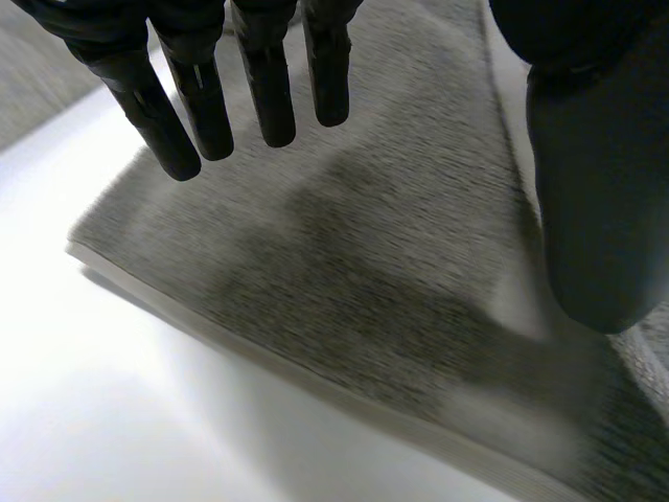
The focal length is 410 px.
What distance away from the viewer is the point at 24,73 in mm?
571

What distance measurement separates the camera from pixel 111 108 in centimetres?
54.4

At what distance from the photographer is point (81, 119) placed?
0.549 meters
